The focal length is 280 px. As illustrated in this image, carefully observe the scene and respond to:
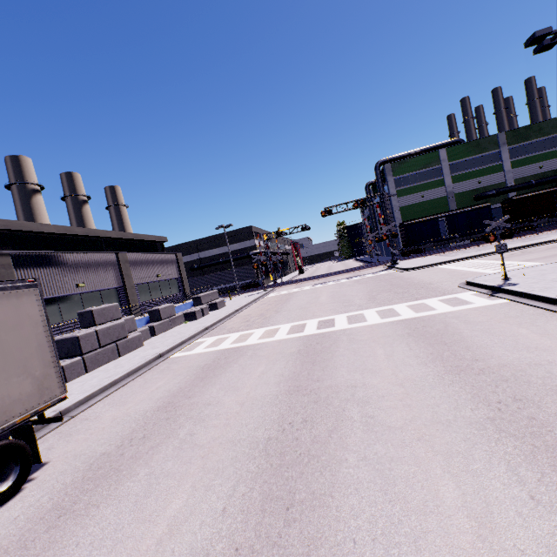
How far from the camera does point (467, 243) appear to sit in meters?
40.5

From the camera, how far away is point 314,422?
5453mm

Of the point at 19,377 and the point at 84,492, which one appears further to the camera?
the point at 19,377

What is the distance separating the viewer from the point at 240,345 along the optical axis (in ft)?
41.2

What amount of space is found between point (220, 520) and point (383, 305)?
12.6 meters

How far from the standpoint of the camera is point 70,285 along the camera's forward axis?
16703mm

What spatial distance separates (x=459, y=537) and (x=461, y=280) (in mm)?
16330

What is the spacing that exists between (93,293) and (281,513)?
757 inches

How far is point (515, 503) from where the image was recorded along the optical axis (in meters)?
3.09

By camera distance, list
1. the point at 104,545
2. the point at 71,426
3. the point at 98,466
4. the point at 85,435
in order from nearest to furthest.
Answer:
the point at 104,545 → the point at 98,466 → the point at 85,435 → the point at 71,426

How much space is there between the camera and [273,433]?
5379mm

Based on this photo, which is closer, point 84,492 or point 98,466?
point 84,492

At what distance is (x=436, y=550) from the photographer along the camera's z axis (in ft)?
9.21

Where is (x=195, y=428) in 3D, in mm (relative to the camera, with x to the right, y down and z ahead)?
(-1857, 3354, 6223)

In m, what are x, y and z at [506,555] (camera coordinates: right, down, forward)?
(2.15, 2.62, 2.64)

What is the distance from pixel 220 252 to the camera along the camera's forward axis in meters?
50.8

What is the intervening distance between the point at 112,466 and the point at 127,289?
1760 cm

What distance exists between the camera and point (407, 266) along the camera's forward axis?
28.3m

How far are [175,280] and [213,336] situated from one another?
13.9 m

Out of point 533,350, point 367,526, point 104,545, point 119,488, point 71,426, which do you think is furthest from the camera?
point 71,426

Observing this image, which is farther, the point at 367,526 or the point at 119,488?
the point at 119,488

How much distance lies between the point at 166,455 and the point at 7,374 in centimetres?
349

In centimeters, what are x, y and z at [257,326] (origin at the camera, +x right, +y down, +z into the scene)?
(-123, 279, 1606)
